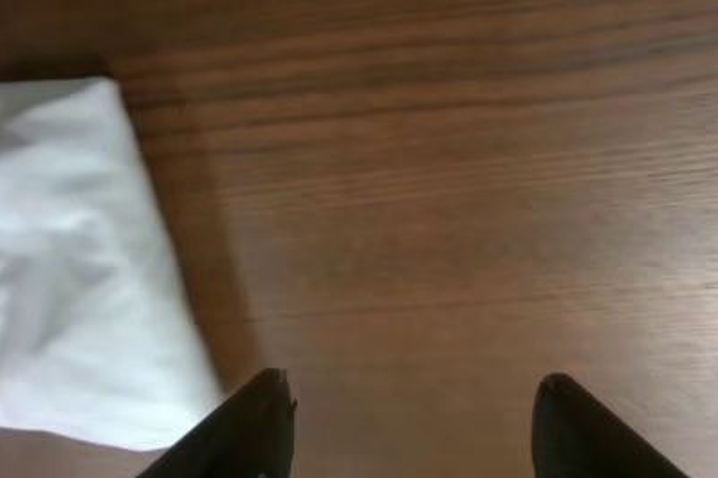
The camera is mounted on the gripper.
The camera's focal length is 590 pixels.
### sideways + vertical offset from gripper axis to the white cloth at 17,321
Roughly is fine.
15cm left / 7cm down

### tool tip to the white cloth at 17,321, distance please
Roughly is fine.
20cm

